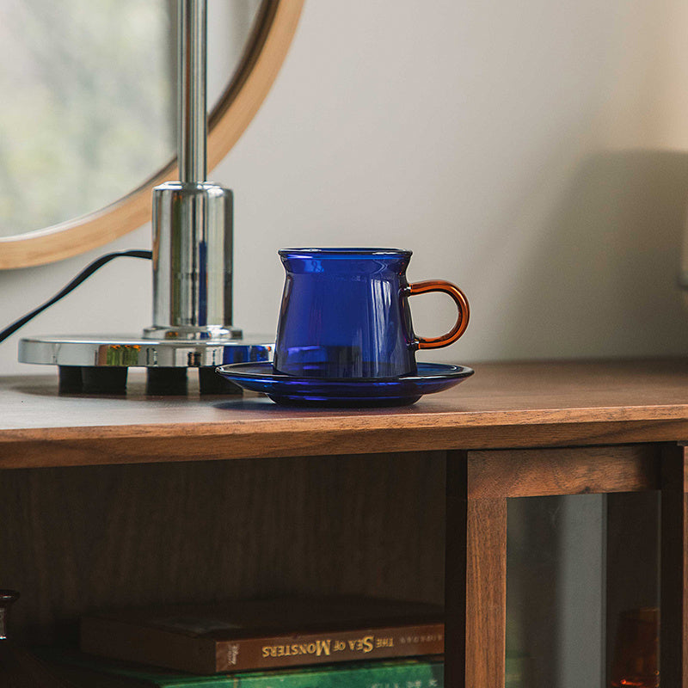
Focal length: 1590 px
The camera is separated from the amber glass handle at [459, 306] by 37.8 inches.
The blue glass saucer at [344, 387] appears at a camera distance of 35.9 inches.
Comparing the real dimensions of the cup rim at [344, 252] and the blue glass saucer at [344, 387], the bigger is the blue glass saucer.
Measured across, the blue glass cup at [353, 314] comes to 3.0 inches.
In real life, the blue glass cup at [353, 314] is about 4.3 inches long.
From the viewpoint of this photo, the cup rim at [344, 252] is 36.7 inches away.
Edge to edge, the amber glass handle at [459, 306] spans 1.4 inches.
